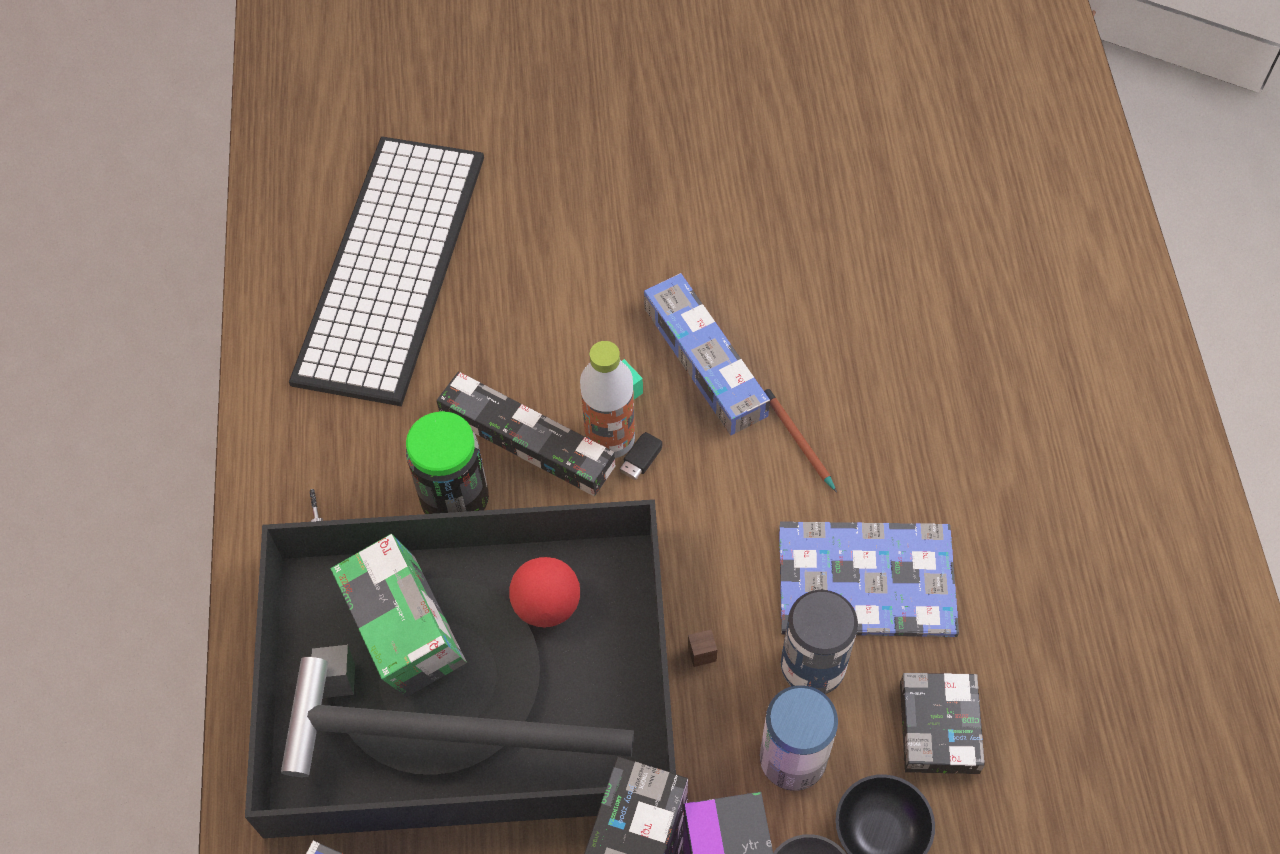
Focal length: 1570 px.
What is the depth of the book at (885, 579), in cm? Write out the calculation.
Physical span ≈ 18.0 cm
Endpoints: (780, 578), (954, 580)
Apparent span = sqrt((954 - 780)^2 + (580 - 578)^2) = 174 px
Depth = focal length * physical span / apparent span = 1570 * 18.0 / 174 = 162.4 cm
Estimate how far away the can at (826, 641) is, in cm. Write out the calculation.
Physical span ≈ 6.2 cm
Endpoints: (786, 632), (851, 647)
Apparent span = sqrt((851 - 786)^2 + (647 - 632)^2) = 67 px
Depth = focal length * physical span / apparent span = 1570 * 6.2 / 67 = 145.3 cm
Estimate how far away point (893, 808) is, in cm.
151.3
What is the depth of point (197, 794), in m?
2.406
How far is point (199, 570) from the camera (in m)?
2.590
